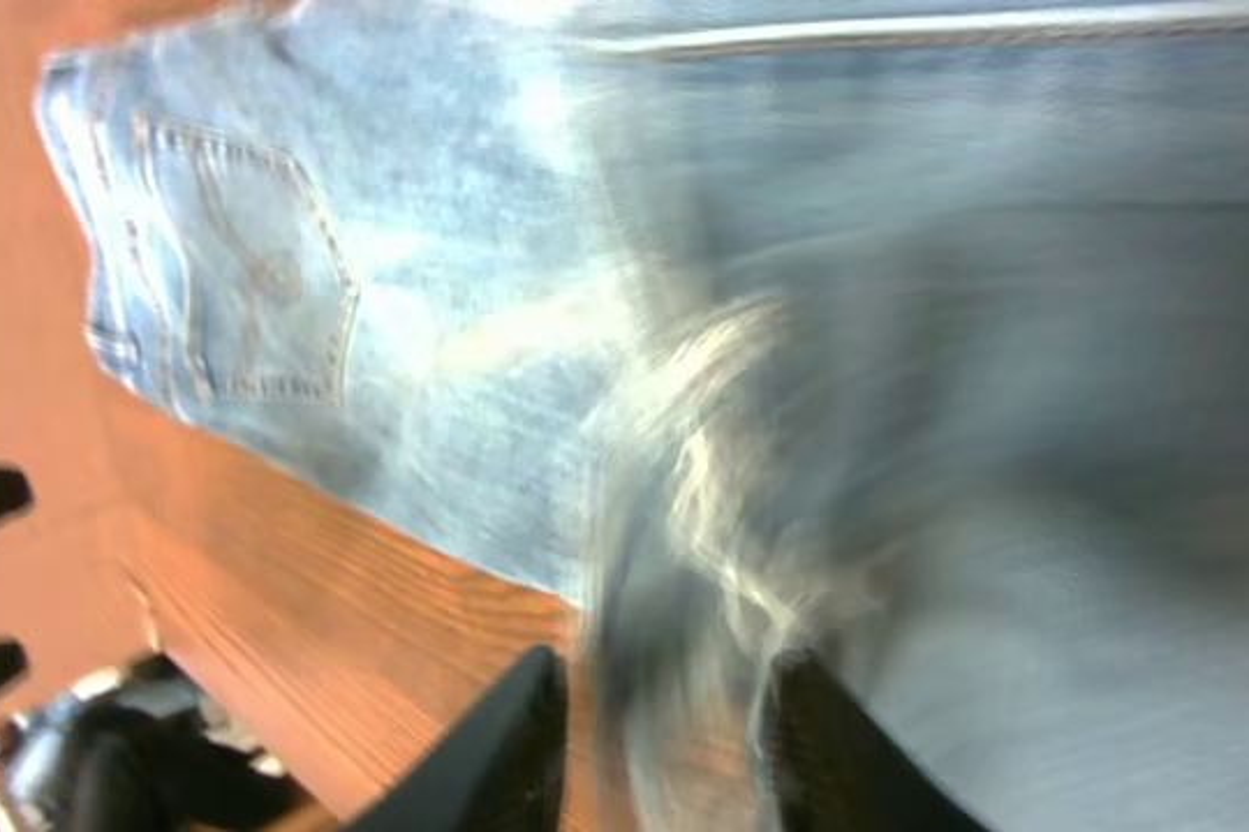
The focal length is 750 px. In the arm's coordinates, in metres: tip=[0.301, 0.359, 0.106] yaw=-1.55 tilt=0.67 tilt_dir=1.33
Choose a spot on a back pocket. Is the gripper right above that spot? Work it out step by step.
Back pocket: pixel (267, 301)
Where the gripper would land: (952, 458)
Error right in the picture: about -0.332 m
Error up in the picture: about 0.013 m
Picture right, in the arm's axes = (cos(yaw), sin(yaw)) = (cos(-1.55), sin(-1.55)) = (0.021, -1.000)
Picture up, in the arm's axes = (-sin(yaw), cos(yaw)) = (1.000, 0.021)
Move = error right * picture right + error up * picture up = -0.332 * (0.021, -1.000) + 0.013 * (1.000, 0.021) = (0.006, 0.332) m
Target = tip + move = (0.301, 0.359) + (0.006, 0.332) = (0.307, 0.691) m
Distance to move = sqrt(0.006^2 + 0.332^2) = 0.332 m
Lined up (within 0.02 m)? 0.332 >= 0.02, so no
